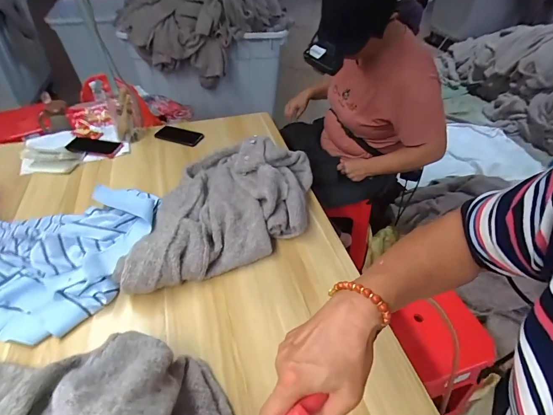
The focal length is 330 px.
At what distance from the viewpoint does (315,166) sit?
104.8 centimetres

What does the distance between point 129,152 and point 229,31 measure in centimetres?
91.4

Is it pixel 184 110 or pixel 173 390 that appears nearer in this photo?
pixel 173 390

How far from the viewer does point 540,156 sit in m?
2.255

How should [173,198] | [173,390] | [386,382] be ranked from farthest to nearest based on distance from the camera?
1. [173,198]
2. [386,382]
3. [173,390]

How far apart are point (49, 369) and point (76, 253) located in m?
0.282

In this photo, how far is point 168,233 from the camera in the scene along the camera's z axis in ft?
2.220

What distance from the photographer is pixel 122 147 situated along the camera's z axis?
1.039 m

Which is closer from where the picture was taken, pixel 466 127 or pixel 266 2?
pixel 266 2

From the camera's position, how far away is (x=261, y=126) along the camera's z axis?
3.877ft

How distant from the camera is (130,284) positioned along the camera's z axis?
24.20 inches

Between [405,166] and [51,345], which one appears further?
[405,166]

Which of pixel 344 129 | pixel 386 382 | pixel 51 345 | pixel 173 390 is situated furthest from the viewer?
pixel 344 129

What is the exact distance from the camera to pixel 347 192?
1.106 m

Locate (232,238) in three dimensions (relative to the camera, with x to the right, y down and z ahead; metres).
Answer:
(-0.099, 0.070, 0.728)

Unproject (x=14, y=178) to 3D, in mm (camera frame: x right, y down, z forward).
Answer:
(-752, -82, 938)

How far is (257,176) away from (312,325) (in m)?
0.588

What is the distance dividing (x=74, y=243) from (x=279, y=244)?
44.0 centimetres

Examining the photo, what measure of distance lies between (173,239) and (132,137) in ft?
1.892

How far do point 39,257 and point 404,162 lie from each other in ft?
3.075

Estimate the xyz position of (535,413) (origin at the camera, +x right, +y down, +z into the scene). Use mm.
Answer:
(189, 151, 237)

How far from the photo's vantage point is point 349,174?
3.419ft

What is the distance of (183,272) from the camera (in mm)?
661
